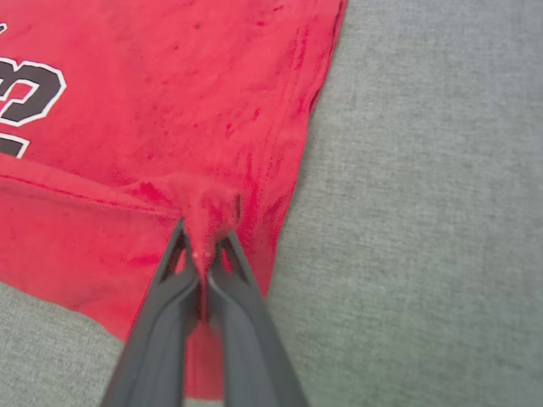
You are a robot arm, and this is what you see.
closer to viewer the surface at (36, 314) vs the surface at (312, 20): The surface at (36, 314).
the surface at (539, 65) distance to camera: 0.178 m.
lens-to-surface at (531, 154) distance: 0.159 m.
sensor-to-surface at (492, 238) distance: 0.146 m.
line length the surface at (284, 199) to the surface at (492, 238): 0.075 m.
